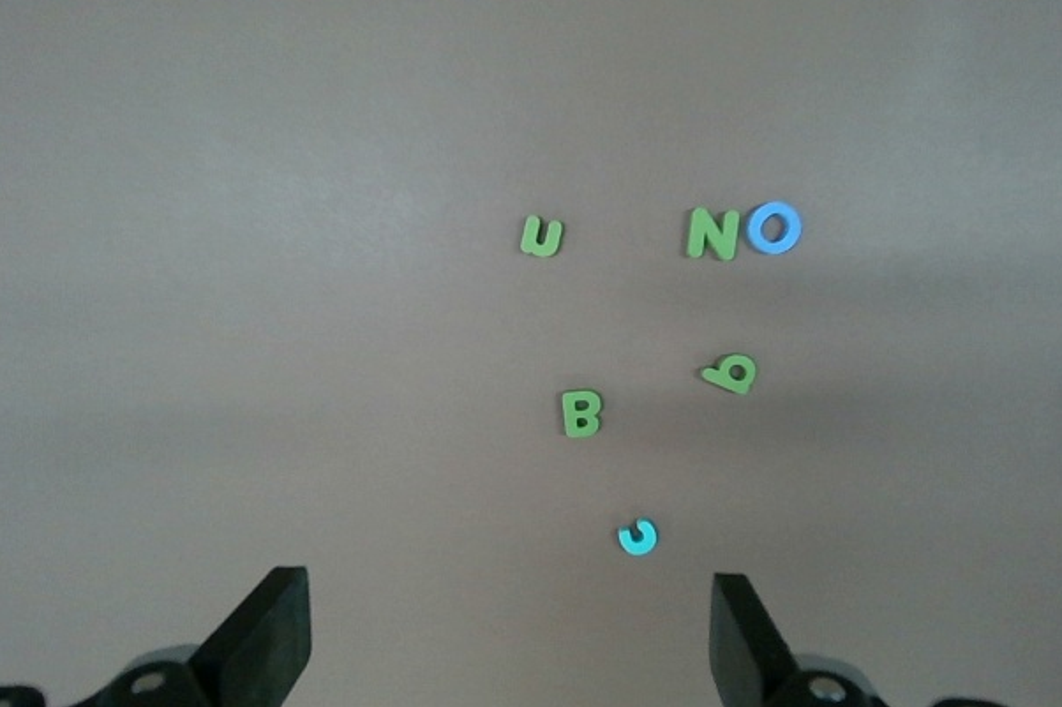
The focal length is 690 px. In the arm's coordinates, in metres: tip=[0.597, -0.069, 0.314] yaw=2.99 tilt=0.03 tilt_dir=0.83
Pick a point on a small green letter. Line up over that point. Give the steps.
Small green letter: pixel (581, 406)
Spot straight below the gripper: (547, 388)
Gap right in the picture ≈ 0.022 m
Gap up in the picture ≈ -0.013 m
Picture right, in the arm's axes = (cos(yaw), sin(yaw)) = (cos(2.99), sin(2.99)) = (-0.989, 0.151)
Picture up, in the arm's axes = (-sin(yaw), cos(yaw)) = (-0.151, -0.989)
Move = gap right · picture right + gap up · picture up = 0.022 · (-0.989, 0.151) + (-0.013) · (-0.151, -0.989) = (-0.020, 0.016) m
Goal = tip + move = (0.597, -0.069) + (-0.020, 0.016) = (0.577, -0.053) m
Length of the move = √((-0.020)² + 0.016²) = 0.026 m
Lined up before moving (within 0.02 m)? 0.026 ≥ 0.02, so no
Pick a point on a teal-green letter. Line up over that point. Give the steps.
Teal-green letter: pixel (535, 244)
Spot straight below the gripper: (547, 388)
Gap right in the picture ≈ -0.006 m
Gap up in the picture ≈ 0.097 m
Picture right, in the arm's axes = (cos(yaw), sin(yaw)) = (cos(2.99), sin(2.99)) = (-0.989, 0.151)
Picture up, in the arm's axes = (-sin(yaw), cos(yaw)) = (-0.151, -0.989)
Move = gap right · picture right + gap up · picture up = -0.006 · (-0.989, 0.151) + 0.097 · (-0.151, -0.989) = (-0.009, -0.097) m
Goal = tip + move = (0.597, -0.069) + (-0.009, -0.097) = (0.588, -0.166) m
Length of the move = √((-0.009)² + (-0.097)²) = 0.097 m
Lined up before moving (within 0.02 m)? 0.097 ≥ 0.02, so no
